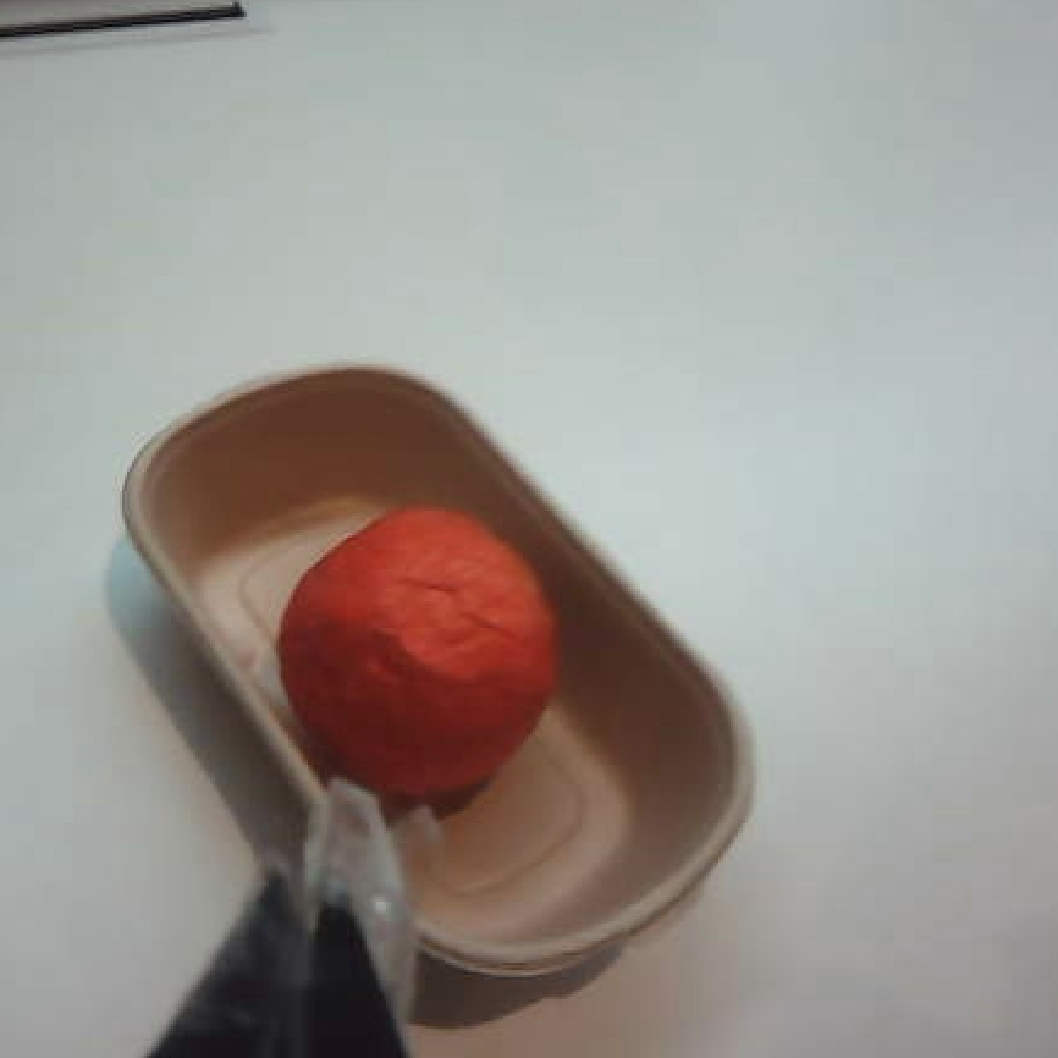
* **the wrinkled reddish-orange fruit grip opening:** 70 millimetres
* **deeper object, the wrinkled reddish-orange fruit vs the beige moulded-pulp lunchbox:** the beige moulded-pulp lunchbox
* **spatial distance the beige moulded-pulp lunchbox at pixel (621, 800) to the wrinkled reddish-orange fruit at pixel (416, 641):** 87 millimetres
